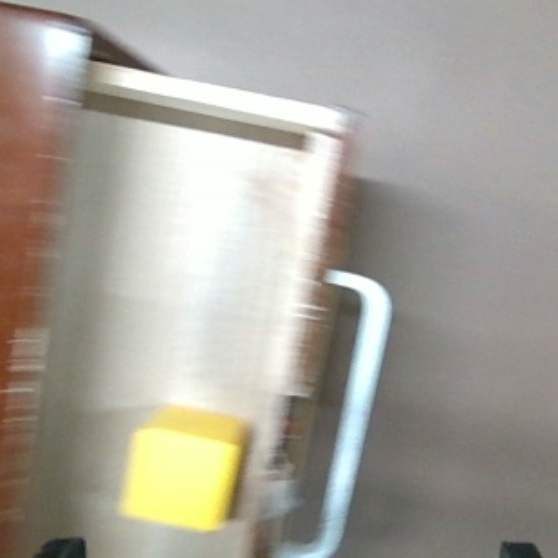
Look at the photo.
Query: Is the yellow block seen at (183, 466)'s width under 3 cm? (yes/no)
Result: No
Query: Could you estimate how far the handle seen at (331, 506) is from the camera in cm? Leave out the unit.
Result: 53.5
